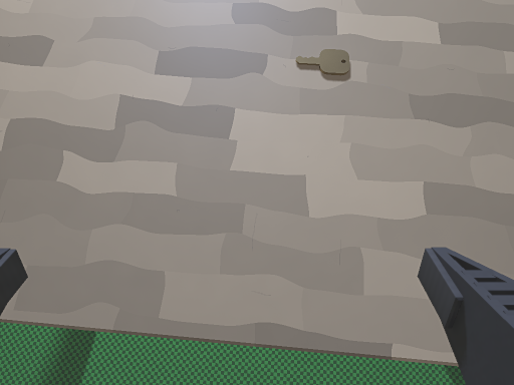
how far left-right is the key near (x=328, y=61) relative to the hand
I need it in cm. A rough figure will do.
right by 7
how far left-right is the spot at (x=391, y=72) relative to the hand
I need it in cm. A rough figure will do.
right by 13
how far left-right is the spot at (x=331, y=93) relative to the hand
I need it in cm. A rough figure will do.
right by 7
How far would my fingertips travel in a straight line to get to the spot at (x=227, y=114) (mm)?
234
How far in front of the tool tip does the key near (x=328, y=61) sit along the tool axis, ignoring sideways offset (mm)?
272
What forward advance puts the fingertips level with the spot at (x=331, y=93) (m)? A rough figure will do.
0.25
